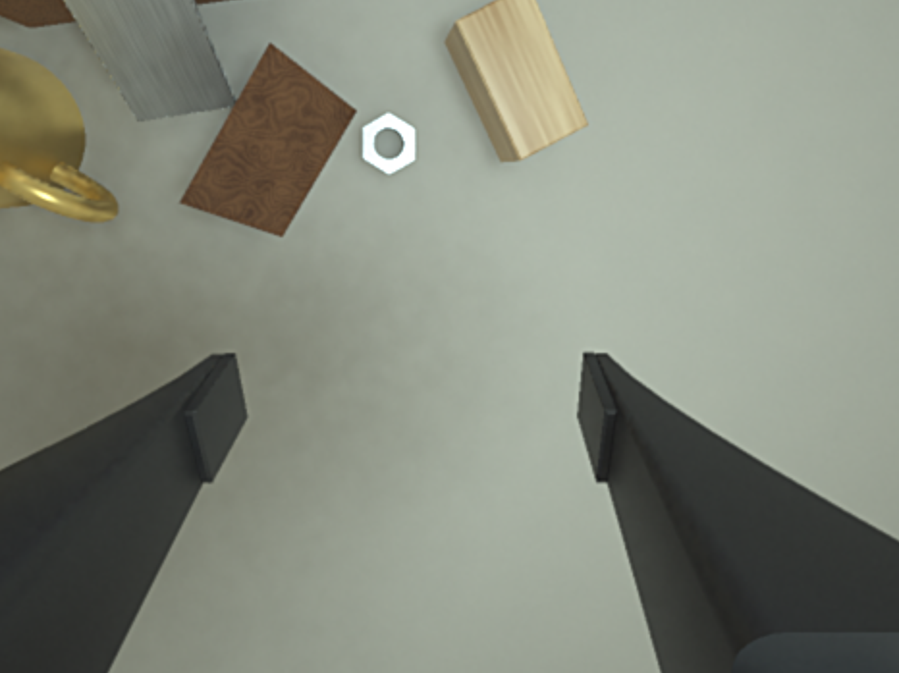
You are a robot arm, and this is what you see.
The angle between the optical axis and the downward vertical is 17°.
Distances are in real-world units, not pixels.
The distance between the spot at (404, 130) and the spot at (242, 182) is 8.4 cm.
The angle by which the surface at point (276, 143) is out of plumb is 35°.
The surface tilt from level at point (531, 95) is 0°.
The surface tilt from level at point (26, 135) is 90°.
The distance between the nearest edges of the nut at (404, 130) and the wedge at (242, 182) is 0.8 cm.
